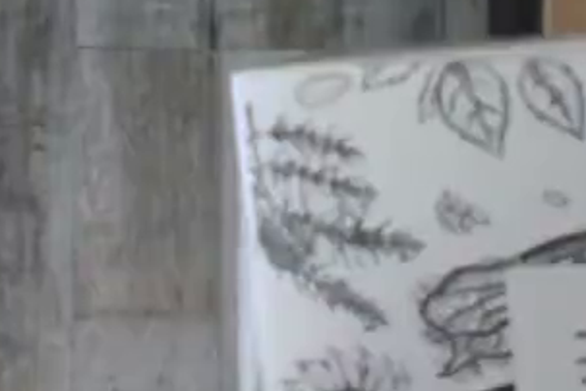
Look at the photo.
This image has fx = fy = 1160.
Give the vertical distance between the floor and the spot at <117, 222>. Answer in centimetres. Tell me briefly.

The spot at <117, 222> is 0.0 cm above the floor.

